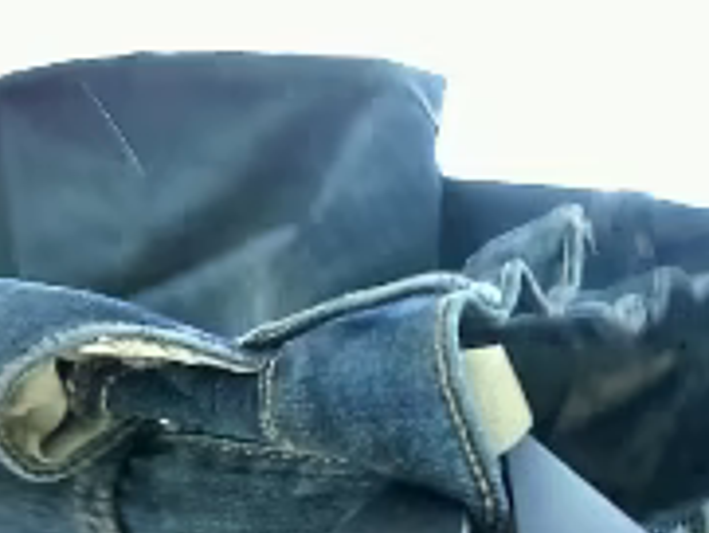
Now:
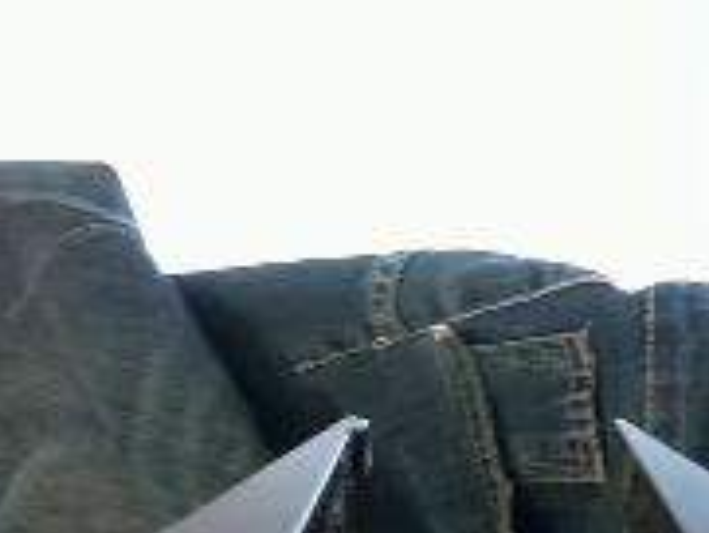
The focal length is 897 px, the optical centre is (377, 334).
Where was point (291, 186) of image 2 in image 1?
[585, 165]
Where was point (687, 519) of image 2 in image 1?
on the gripper
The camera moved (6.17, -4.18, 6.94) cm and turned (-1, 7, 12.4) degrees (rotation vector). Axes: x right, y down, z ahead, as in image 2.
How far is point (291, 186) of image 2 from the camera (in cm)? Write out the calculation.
In image 1: (585, 165)
Lens distortion: small
Without the rotation = (585, 165) rotated by (1, -7, -12.4) degrees = (432, 124)
Disparity in x = 432 - 291 = 141 px
Pixels from centre = 432 - 377 = 55 px
Depth = (focal length · move right - pixels from centre · move ahead) / disparity = (897 · 6.17 - 55 · 6.94) / 141 = (5534.49 - 381.7) / 141 = 5152.79 / 141 = 36.5 cm
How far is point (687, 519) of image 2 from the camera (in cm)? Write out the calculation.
In image 1: it moves with the camera, so can't triangulate
Estimated depth ≈ 12.5 cm
